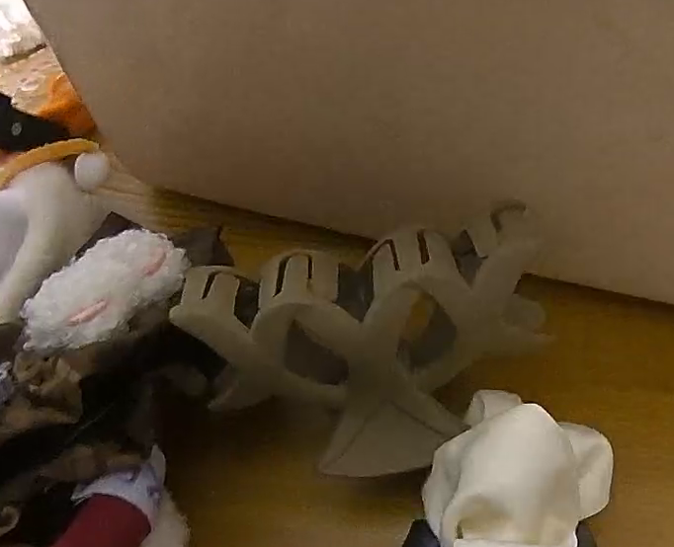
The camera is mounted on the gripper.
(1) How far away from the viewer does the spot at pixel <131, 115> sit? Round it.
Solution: 24 centimetres.
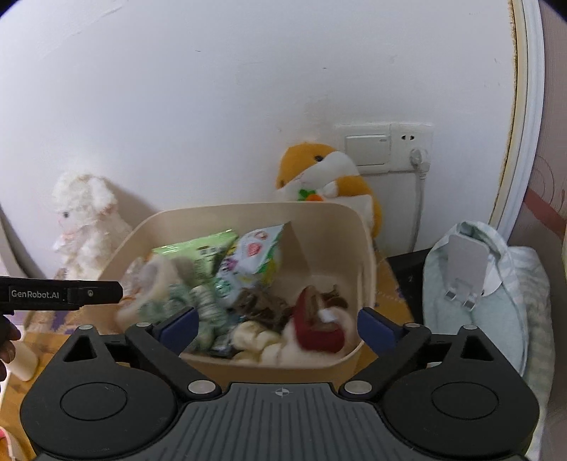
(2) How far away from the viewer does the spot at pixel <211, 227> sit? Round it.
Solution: 36 centimetres.
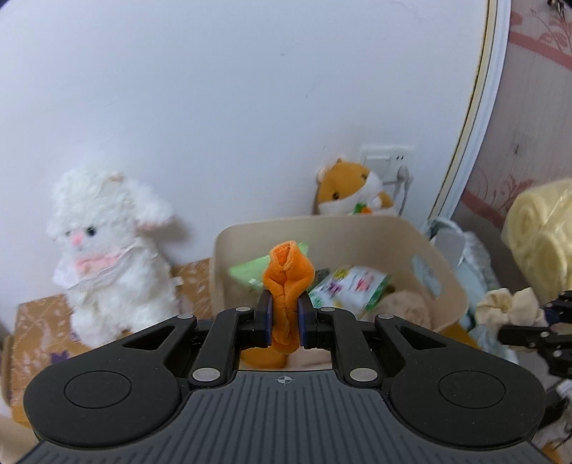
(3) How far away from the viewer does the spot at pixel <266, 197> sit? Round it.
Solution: 44 centimetres.
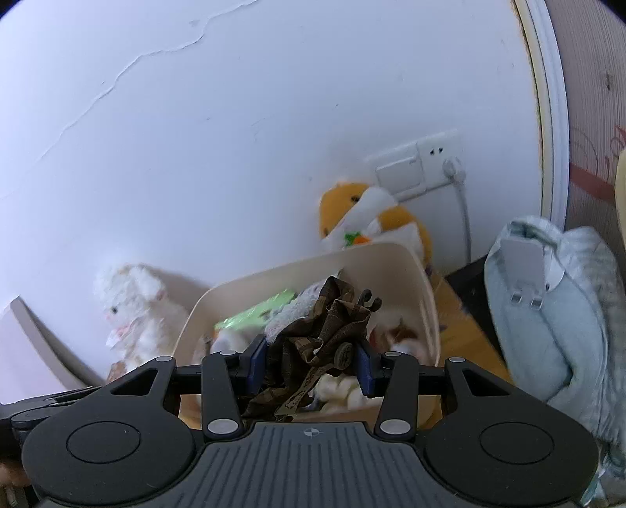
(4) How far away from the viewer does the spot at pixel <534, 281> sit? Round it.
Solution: 33 centimetres.
